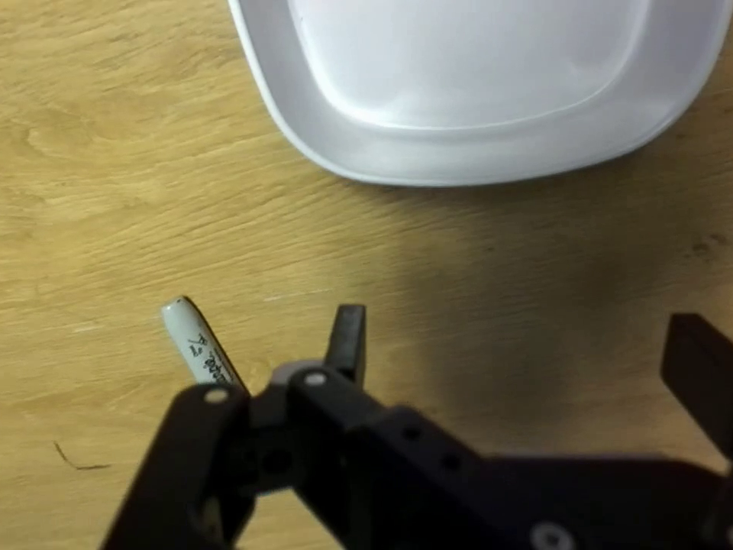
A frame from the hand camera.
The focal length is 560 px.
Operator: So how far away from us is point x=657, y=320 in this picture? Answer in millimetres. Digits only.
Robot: 304
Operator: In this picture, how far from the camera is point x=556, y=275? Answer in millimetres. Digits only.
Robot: 300
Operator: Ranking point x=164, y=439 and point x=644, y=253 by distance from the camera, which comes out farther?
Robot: point x=644, y=253
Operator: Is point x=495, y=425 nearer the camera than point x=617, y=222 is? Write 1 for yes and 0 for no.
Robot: 0
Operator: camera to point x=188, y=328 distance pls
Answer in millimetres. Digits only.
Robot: 324
